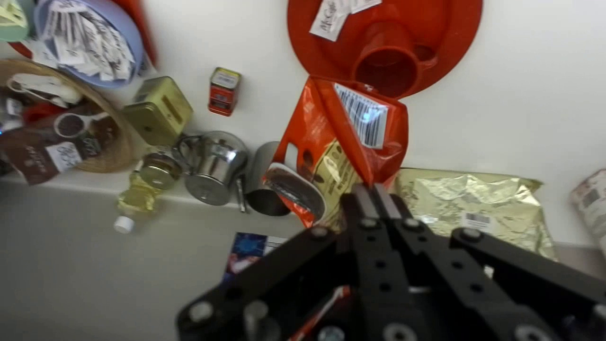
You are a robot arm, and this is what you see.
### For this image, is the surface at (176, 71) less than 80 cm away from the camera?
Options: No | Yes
Yes

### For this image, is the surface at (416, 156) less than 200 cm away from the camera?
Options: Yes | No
Yes

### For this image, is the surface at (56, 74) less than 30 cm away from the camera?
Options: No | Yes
No

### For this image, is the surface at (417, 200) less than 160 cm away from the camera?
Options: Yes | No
Yes

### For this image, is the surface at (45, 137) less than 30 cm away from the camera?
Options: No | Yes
No

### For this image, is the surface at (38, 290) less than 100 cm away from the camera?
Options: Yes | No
Yes

